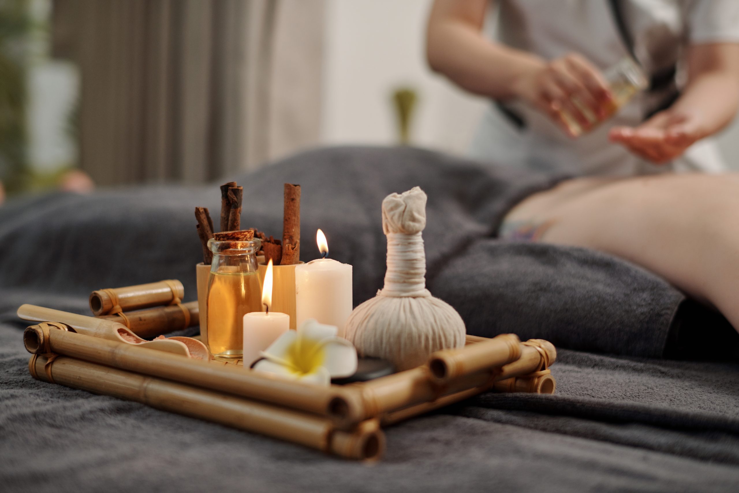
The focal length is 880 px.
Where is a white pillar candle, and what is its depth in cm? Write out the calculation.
Position in the image: (324, 290)
Edges: (319, 229), (339, 336)
Size in the image = sqrt((339 - 319)^2 + (336 - 229)^2) = 109 px
Real size: about 10.0 cm
Distance = focal length * real size / size in the image = 880 * 10.0 / 109 = 80.7 cm
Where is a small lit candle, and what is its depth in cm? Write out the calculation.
Position in the image: (263, 324)
Edges: (250, 365), (270, 259)
Size in the image = sqrt((270 - 250)^2 + (365 - 259)^2) = 108 px
Real size: about 9.4 cm
Distance = focal length * real size / size in the image = 880 * 9.4 / 108 = 76.6 cm
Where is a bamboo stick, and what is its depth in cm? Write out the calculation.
Position in the image: (215, 407)
Edges: (29, 363), (383, 446)
Size in the image = sqrt((383 - 29)^2 + (446 - 363)^2) = 364 px
Real size: about 29.7 cm
Distance = focal length * real size / size in the image = 880 * 29.7 / 364 = 71.8 cm
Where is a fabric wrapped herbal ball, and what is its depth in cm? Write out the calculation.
Position in the image: (404, 295)
Edges: (404, 369), (406, 191)
Size in the image = sqrt((406 - 404)^2 + (369 - 191)^2) = 178 px
Real size: about 15.1 cm
Distance = focal length * real size / size in the image = 880 * 15.1 / 178 = 74.7 cm
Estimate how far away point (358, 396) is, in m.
0.641
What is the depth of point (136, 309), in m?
0.997
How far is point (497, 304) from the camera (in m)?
1.086
